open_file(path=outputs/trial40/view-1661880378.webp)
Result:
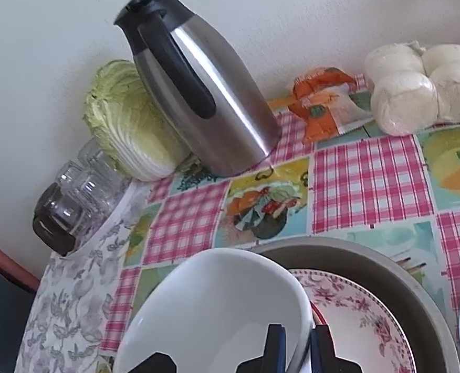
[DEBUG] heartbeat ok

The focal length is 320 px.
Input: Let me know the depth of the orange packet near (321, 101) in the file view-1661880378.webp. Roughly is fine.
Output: Roughly 39 cm.
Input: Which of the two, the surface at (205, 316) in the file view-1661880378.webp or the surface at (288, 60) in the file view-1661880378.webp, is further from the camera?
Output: The surface at (288, 60) in the file view-1661880378.webp.
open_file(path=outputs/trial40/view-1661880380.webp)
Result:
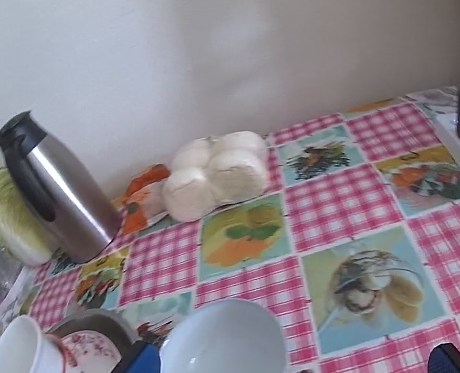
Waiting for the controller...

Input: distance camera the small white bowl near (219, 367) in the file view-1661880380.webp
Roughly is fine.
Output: Roughly 24 cm.
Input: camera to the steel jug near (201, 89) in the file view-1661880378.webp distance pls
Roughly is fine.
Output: Roughly 33 cm.
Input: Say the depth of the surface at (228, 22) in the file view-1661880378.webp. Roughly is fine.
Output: Roughly 49 cm.
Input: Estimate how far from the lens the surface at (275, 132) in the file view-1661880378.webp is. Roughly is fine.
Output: Roughly 45 cm.
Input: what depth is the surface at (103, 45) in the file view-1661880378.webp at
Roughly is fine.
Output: Roughly 55 cm.
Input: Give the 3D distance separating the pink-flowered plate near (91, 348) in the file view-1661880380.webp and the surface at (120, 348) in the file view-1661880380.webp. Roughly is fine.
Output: Roughly 6 cm.
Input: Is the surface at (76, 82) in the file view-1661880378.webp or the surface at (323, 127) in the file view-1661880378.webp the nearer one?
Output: The surface at (323, 127) in the file view-1661880378.webp.
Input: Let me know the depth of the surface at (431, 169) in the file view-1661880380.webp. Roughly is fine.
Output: Roughly 35 cm.
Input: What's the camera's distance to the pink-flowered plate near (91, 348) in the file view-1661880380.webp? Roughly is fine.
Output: Roughly 29 cm.
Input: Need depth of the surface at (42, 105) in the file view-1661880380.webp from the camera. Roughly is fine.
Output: Roughly 57 cm.
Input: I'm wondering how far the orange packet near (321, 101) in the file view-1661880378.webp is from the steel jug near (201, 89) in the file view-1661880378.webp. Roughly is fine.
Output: Roughly 15 cm.
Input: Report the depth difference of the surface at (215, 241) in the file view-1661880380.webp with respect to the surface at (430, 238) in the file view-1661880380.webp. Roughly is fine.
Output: Roughly 13 cm.
